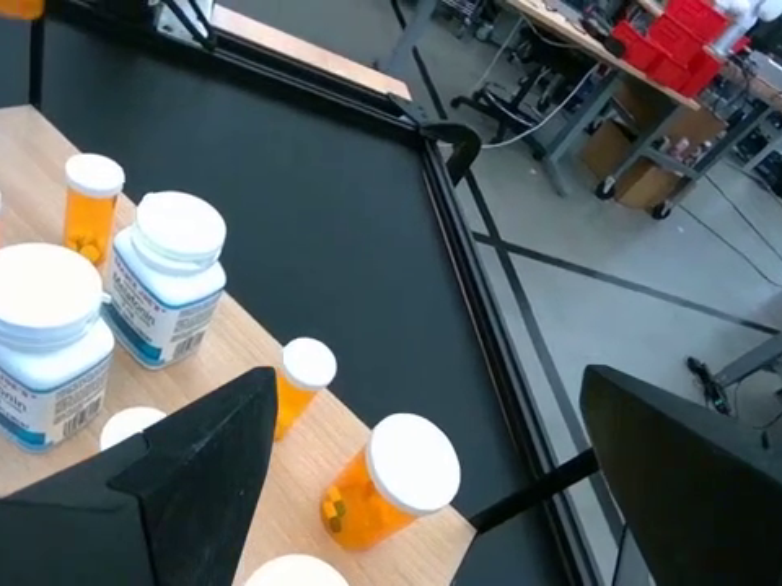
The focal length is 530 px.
Would it be wrong to call the wide white cap at [93, 171] the larger one compared with the white bottle at [166, 269]?
yes
If you cropped rows off the top of the photo one at a time, which of the wide white cap at [93, 171] or the white bottle at [166, 269] would disappear first?
the wide white cap
Held at the same distance in front of a wrist camera, which would block less of the view, the white bottle at [166, 269] or the wide white cap at [93, 171]?
the wide white cap
